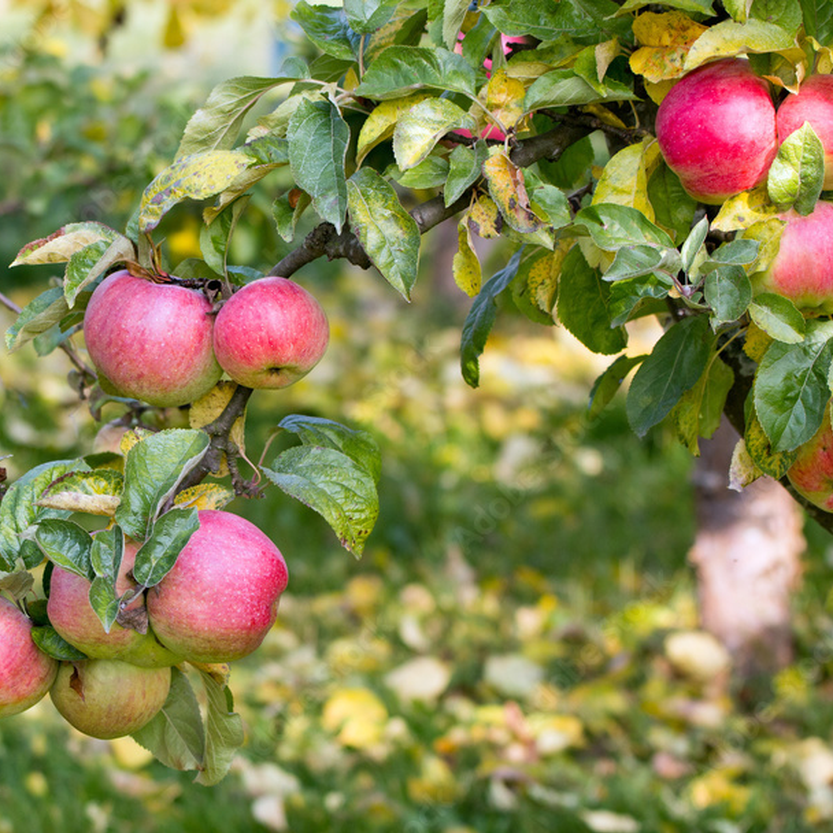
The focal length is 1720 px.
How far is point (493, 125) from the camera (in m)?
0.941
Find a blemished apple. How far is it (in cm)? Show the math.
Location: (219, 592)
Opposite edges: (184, 658), (255, 526)
Size in pixels = √((255 - 184)² + (658 - 526)²) = 150 px
Physical size ≈ 7.6 cm
Distance from the camera = focal length × physical size / size in pixels = 1720 × 7.6 / 150 = 87.1 cm
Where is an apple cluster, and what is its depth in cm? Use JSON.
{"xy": [744, 152], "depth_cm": 92.0}
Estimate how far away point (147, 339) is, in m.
0.930
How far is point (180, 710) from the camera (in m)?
0.987
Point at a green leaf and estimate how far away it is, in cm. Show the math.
Location: (384, 229)
Opposite edges: (359, 169), (408, 299)
Size in pixels = √((408 - 359)² + (299 - 169)²) = 139 px
Physical size ≈ 7.5 cm
Distance from the camera = focal length × physical size / size in pixels = 1720 × 7.5 / 139 = 92.8 cm
